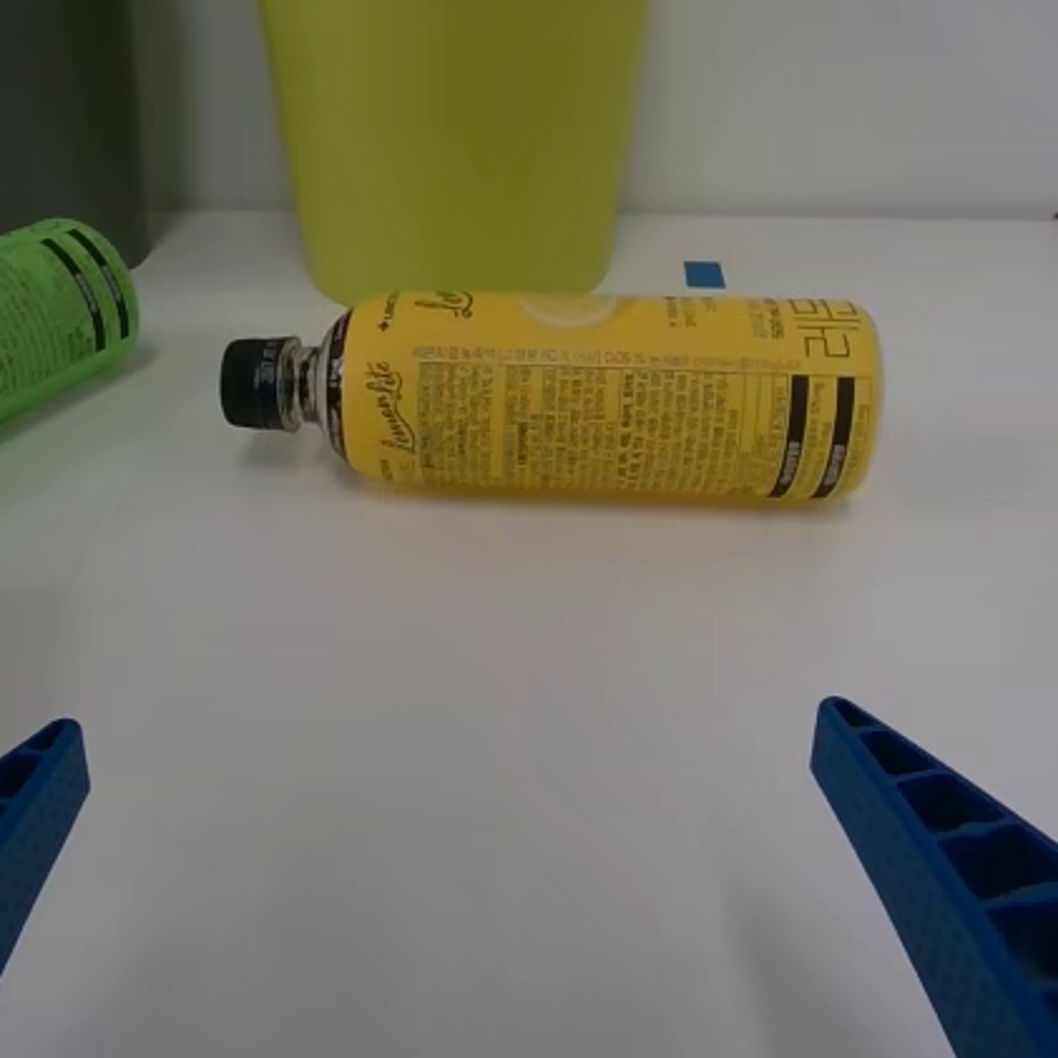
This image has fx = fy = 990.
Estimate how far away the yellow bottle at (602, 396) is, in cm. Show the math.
True span ≈ 20.5 cm
Opposite edges: (221, 385), (879, 404)
Span in pixels = √((879 - 221)² + (404 - 385)²) = 658 px
Depth = focal length · true span / span in pixels = 990 · 20.5 / 658 = 30.8 cm
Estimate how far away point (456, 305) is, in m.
0.311
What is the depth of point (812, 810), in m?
0.220
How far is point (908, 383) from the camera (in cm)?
40.1
